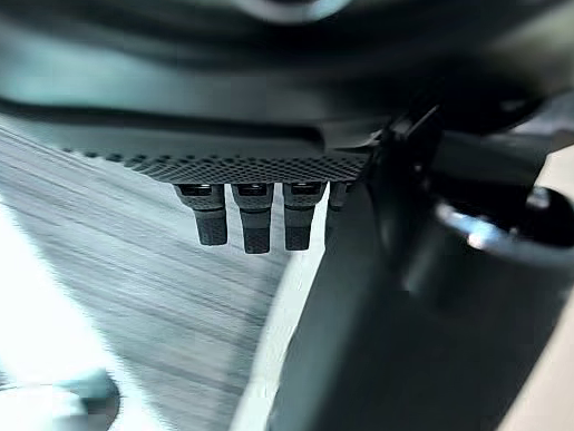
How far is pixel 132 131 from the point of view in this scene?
0.062 meters

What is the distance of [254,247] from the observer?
19.6 cm

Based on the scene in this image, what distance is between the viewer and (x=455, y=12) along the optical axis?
0.046m

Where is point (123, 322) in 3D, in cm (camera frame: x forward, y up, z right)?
(56.1, -17.8, -27.4)

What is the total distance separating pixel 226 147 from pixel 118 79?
0.86 inches

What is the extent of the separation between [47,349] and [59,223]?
0.650 ft

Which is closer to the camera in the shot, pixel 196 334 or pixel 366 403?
pixel 366 403

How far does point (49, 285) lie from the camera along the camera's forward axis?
1.763 feet

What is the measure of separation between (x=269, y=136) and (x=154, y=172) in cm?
4.5

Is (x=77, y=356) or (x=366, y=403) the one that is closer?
(x=366, y=403)

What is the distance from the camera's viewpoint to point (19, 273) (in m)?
0.528

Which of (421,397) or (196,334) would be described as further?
(196,334)

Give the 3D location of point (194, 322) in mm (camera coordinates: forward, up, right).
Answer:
(595, -189, -164)

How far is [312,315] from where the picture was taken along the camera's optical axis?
0.080 m

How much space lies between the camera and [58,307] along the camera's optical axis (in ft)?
1.754

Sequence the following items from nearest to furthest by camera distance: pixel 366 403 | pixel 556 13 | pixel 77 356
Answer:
pixel 556 13, pixel 366 403, pixel 77 356

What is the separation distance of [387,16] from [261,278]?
2.020 ft

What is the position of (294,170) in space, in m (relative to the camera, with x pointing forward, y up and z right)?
(0.088, 0.012, 0.002)

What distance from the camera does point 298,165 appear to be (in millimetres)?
83

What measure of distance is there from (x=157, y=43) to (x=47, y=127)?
2.9 cm

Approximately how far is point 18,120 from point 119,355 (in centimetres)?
59.4

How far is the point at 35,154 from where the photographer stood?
0.566m

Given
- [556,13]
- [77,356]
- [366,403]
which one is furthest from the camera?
[77,356]
